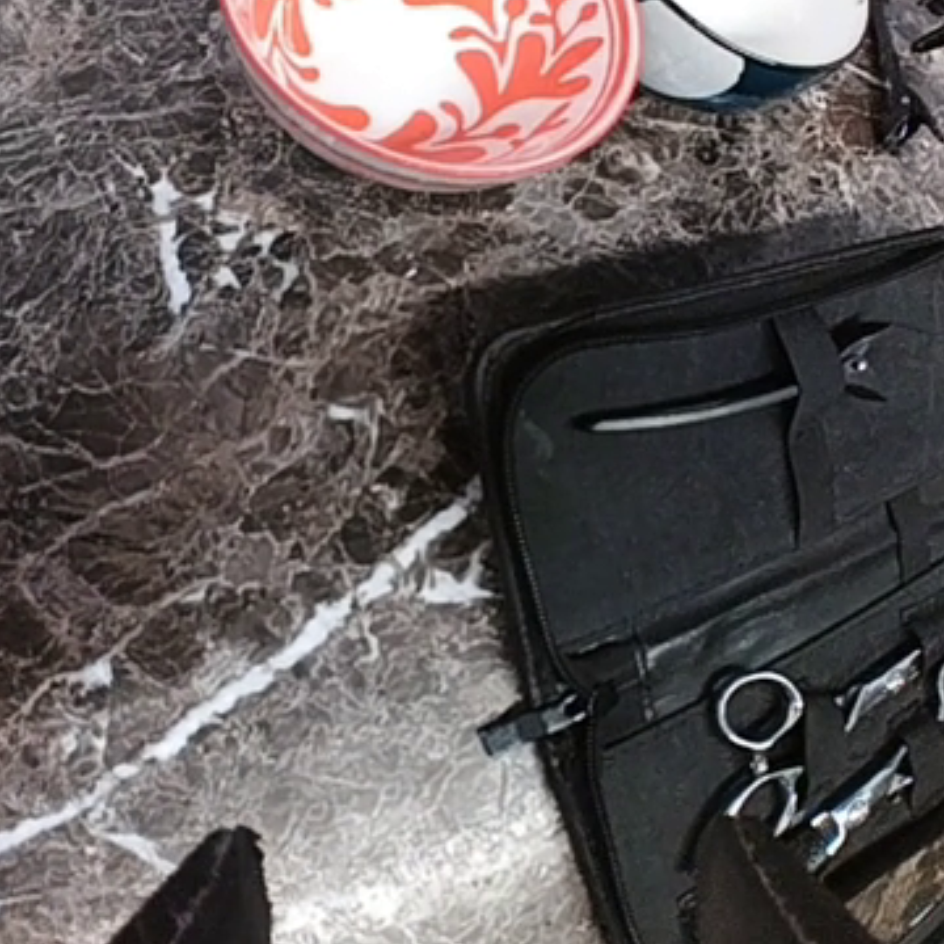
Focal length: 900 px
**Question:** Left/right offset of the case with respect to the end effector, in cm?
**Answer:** right 10.8

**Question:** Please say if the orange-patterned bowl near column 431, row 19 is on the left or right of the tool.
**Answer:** left

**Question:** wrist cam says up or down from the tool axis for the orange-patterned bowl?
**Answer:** up

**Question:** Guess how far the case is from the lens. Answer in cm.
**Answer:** 27.3

